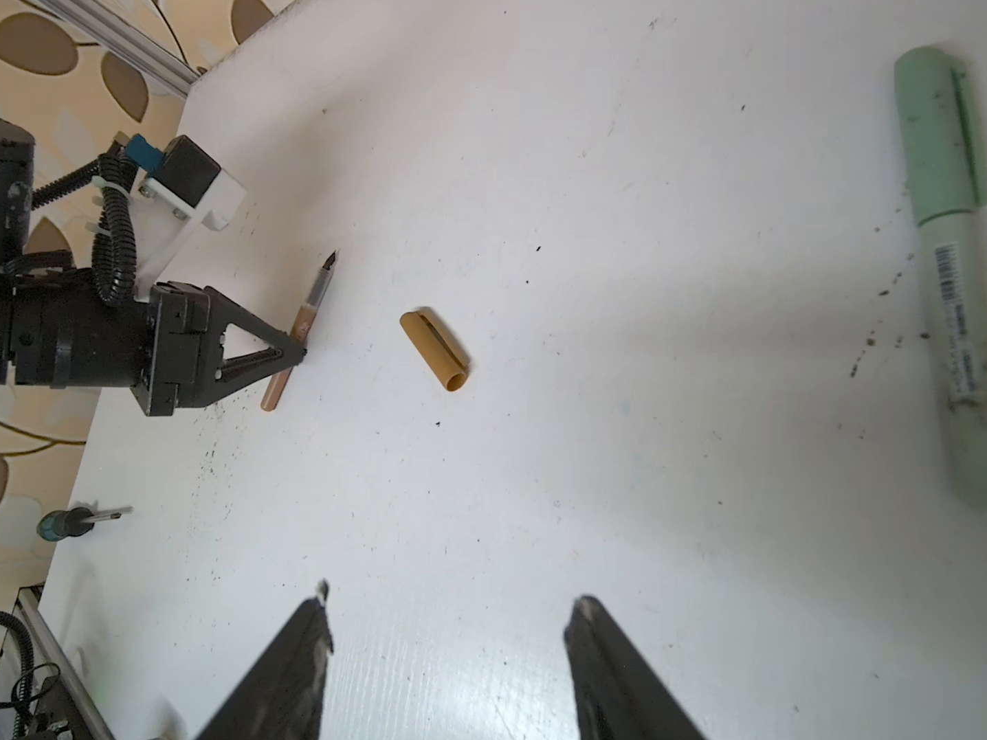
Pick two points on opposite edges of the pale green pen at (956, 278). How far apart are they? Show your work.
Physical size ≈ 14.0 cm
Edge pixels: (930, 46), (982, 510)
Size in the image = √((982 − 930)² + (510 − 46)²) = 467 px
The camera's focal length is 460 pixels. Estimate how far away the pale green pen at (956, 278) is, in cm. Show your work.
Distance = focal length × physical size / size in the image = 460 × 14.0 / 467 = 13.8 cm
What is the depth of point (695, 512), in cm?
17.0
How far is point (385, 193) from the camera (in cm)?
33.3
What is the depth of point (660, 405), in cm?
18.6
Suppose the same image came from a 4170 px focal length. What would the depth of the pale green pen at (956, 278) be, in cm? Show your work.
Distance = focal length × physical size / size in the image = 4170 × 14.0 / 467 = 125.0 cm
